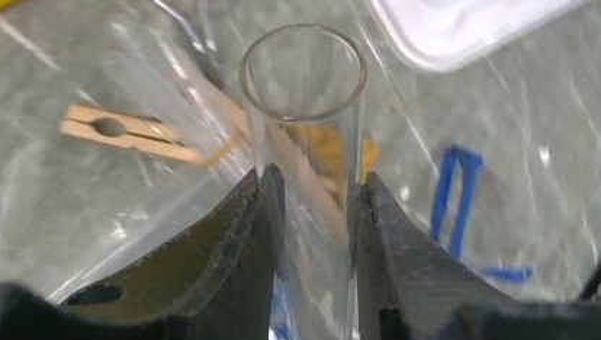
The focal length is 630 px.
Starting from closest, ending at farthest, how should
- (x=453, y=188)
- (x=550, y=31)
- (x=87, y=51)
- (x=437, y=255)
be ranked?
(x=437, y=255) → (x=87, y=51) → (x=453, y=188) → (x=550, y=31)

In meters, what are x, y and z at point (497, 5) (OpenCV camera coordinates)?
(0.133, -0.111, 0.407)

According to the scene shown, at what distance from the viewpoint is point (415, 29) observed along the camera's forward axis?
391 mm

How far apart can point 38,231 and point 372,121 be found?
19.8cm

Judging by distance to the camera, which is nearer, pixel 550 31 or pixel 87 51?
pixel 87 51

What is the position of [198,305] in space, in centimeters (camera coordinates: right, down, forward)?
(-1.2, 1.5, 7.5)

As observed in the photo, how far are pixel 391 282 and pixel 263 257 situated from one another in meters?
0.038

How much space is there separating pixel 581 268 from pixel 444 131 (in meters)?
0.129

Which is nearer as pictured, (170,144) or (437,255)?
(437,255)

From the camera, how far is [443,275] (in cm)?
8.6

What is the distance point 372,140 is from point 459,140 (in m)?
0.060

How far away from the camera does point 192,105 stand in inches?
13.78

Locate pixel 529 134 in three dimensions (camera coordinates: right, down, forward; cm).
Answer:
(15.5, -2.4, 41.5)

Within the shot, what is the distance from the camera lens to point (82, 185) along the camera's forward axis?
0.348 m

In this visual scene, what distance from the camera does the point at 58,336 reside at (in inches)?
1.66

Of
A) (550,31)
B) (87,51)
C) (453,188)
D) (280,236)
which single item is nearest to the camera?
(280,236)

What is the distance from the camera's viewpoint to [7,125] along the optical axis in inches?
13.55

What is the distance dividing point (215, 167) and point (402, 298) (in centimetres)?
27.2

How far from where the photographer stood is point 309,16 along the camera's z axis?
15.41 inches

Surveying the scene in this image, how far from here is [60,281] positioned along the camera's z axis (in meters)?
0.339

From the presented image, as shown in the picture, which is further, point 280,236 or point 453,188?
point 453,188

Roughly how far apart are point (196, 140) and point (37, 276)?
0.348 ft

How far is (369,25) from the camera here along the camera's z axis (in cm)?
39.9
